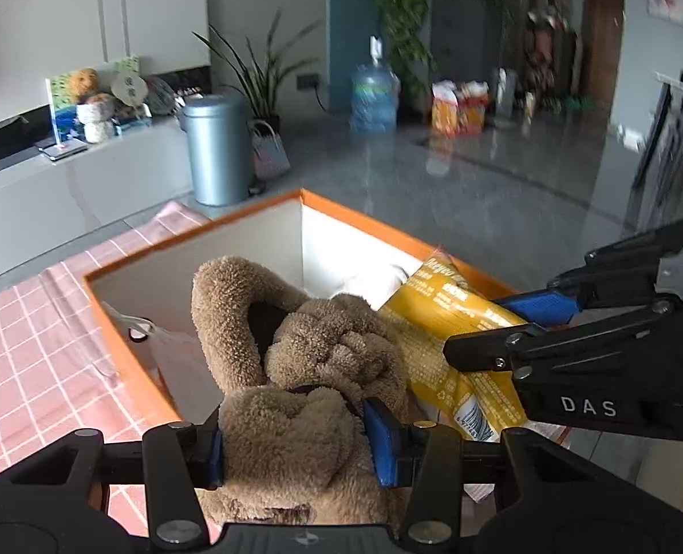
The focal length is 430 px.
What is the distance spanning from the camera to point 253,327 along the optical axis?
15.8 centimetres

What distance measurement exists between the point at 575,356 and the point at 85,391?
356 mm

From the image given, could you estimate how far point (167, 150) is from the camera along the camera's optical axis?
1515 millimetres

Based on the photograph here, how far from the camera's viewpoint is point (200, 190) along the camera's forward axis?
61.96 inches

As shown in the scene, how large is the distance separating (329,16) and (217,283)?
2430 mm

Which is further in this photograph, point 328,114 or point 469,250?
point 328,114

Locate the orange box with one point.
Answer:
(144,376)

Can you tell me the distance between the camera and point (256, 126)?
176.1 cm

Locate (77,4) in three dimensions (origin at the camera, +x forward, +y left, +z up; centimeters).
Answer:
(115.5, 97.6, 108.4)

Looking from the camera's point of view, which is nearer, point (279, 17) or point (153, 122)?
point (153, 122)

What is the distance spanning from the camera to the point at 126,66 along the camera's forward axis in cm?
142.7

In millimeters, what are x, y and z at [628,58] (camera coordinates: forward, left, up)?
(2938, -2735, 2094)

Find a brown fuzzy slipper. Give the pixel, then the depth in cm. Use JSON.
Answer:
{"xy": [304, 376], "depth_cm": 14.6}

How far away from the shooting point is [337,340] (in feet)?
0.522

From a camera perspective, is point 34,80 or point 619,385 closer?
point 619,385

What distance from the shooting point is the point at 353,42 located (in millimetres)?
2259

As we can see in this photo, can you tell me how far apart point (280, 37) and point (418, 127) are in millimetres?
1079

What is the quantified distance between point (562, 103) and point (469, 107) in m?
2.630

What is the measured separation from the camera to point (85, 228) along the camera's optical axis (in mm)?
1373
